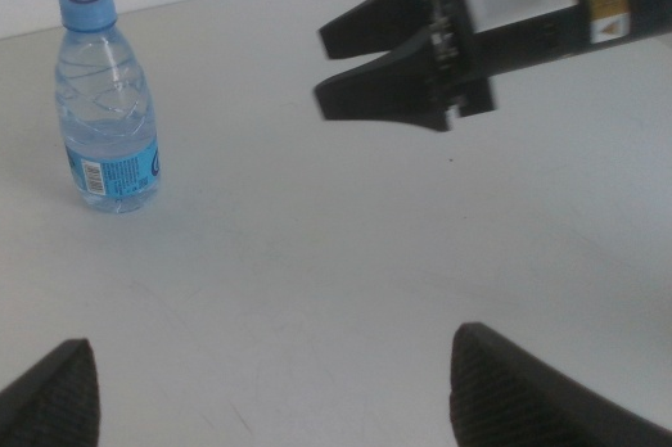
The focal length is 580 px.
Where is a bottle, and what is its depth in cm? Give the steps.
Location: (102, 90)
Endpoints: (58, 108), (149, 93)
Size in the image = sqrt((149 - 58)^2 + (108 - 93)^2) = 92 px
Real size ≈ 6.2 cm
Distance = focal length * real size / size in the image = 580 * 6.2 / 92 = 39.1 cm
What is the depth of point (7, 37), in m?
0.606
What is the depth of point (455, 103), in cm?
29.6
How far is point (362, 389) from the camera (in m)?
0.365
